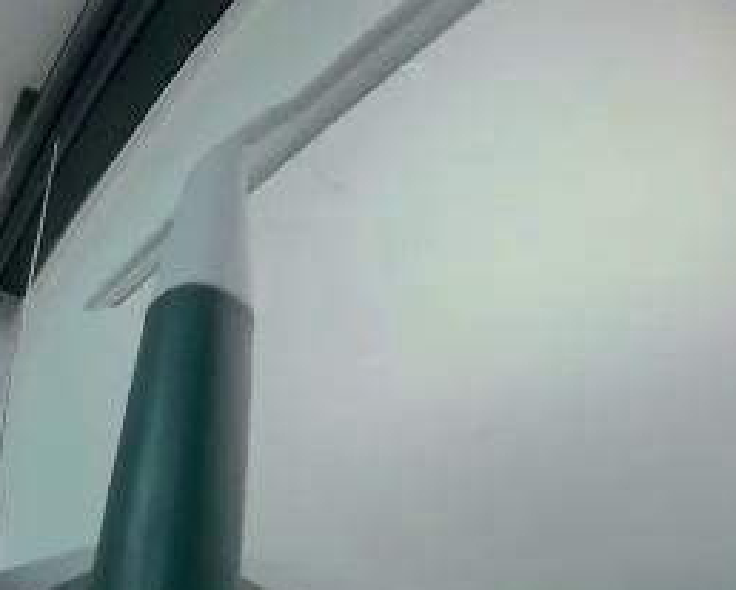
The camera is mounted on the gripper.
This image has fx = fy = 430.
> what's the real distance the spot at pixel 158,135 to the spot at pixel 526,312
I get 37.0 cm.
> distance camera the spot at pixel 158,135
37.5 cm.
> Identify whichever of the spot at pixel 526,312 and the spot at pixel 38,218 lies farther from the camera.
Probably the spot at pixel 38,218.
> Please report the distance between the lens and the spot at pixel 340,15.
That's 25.6 cm.
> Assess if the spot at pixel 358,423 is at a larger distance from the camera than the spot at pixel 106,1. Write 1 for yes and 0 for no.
0
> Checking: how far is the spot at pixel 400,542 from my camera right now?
It's about 14.0 cm away.
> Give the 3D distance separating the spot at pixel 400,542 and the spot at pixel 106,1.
That's roughly 42.1 cm.
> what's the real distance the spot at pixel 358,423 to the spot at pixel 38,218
Best guess: 49.6 cm.
